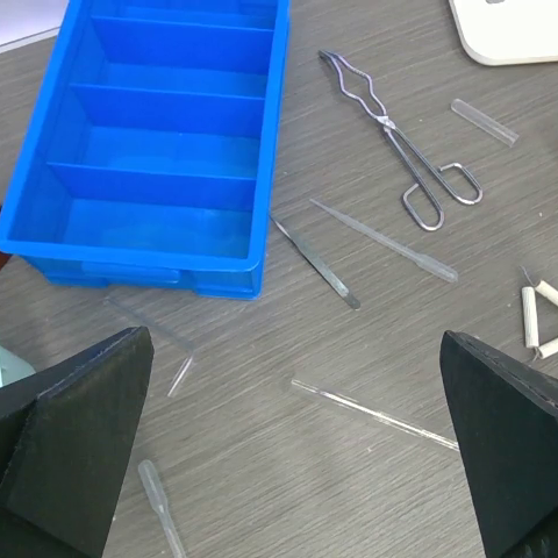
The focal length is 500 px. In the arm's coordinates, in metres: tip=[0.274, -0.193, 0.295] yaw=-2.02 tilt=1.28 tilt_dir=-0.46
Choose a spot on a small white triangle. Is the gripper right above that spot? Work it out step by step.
Small white triangle: pixel (531, 319)
Going straight down, the gripper lands at: (286, 441)
Gap right in the picture: about 0.216 m
Gap up in the picture: about 0.102 m
Picture right, in the arm's axes = (cos(yaw), sin(yaw)) = (cos(-2.02), sin(-2.02)) = (-0.434, -0.901)
Picture up, in the arm's axes = (-sin(yaw), cos(yaw)) = (0.901, -0.434)
Move = gap right * picture right + gap up * picture up = 0.216 * (-0.434, -0.901) + 0.102 * (0.901, -0.434) = (-0.002, -0.239) m
New position = tip + move = (0.274, -0.193) + (-0.002, -0.239) = (0.272, -0.432) m
Length of the move = sqrt((-0.002)^2 + (-0.239)^2) = 0.239 m
Lined up (within 0.02 m)? 0.239 >= 0.02, so no
